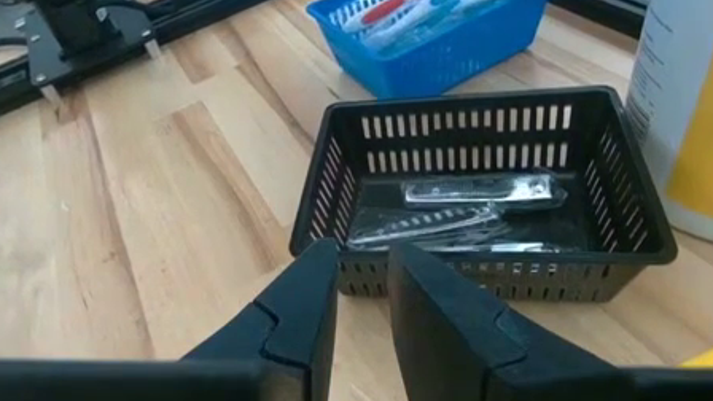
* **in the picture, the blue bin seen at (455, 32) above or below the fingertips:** above
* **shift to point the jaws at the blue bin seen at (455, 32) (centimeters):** 8 right, then 2 up
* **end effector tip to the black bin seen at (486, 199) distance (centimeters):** 19
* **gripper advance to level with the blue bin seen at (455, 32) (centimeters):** 26
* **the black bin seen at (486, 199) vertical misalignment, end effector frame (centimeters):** 6 down
